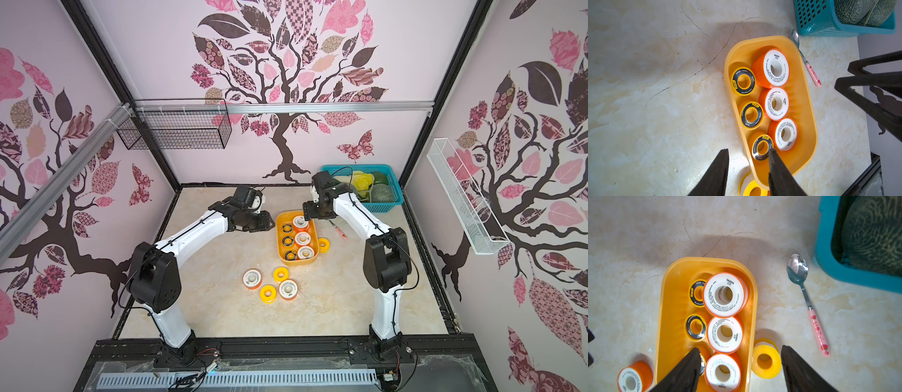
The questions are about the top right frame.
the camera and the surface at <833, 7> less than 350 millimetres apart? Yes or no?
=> Yes.
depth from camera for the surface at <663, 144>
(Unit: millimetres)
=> 176 millimetres.
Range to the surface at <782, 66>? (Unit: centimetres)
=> 21.7 centimetres.
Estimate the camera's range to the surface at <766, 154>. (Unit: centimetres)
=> 23.1 centimetres.
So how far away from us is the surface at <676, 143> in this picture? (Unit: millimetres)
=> 184 millimetres.
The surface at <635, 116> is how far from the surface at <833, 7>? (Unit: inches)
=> 15.1 inches.
